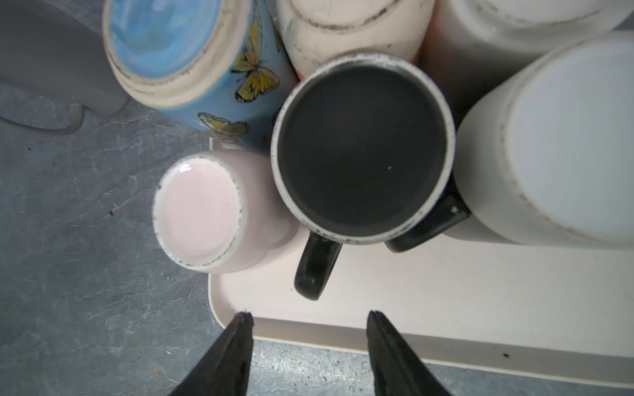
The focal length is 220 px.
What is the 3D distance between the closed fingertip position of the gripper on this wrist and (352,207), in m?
0.050

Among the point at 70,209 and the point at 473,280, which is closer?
the point at 473,280

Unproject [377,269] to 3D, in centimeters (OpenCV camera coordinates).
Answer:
(5.6, 5.6, 18.3)

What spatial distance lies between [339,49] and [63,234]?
0.381 meters

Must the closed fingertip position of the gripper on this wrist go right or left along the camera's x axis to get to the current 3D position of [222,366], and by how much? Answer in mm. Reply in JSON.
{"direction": "left", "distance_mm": 24}

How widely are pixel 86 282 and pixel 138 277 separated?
0.263ft

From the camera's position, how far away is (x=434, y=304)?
6.75 inches

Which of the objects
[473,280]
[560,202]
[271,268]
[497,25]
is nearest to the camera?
[560,202]

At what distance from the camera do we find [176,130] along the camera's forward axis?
242 millimetres

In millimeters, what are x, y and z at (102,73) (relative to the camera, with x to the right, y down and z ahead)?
(-213, -119, 226)

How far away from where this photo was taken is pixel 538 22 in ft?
0.316

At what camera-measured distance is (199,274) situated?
226mm

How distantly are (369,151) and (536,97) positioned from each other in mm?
59

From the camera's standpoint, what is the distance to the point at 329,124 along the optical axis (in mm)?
101

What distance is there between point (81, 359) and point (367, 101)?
40.0cm

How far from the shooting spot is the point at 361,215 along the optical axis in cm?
9.6

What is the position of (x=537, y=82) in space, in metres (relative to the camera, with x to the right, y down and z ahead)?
(0.081, -0.038, 0.078)

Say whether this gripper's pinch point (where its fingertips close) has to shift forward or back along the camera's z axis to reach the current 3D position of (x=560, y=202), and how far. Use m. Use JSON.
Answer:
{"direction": "back", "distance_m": 0.020}

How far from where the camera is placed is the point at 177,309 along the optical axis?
0.231 meters

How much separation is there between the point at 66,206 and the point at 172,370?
9.14 inches

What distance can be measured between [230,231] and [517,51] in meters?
0.155

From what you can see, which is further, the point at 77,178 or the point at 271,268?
the point at 77,178

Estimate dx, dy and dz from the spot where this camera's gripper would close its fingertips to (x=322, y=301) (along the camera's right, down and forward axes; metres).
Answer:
(0.012, 0.035, 0.098)

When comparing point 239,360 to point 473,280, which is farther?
point 473,280

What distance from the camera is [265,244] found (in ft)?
0.403

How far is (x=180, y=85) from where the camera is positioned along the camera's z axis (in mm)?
100

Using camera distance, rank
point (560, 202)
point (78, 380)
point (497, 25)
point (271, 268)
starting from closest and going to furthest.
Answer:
point (560, 202) → point (497, 25) → point (271, 268) → point (78, 380)
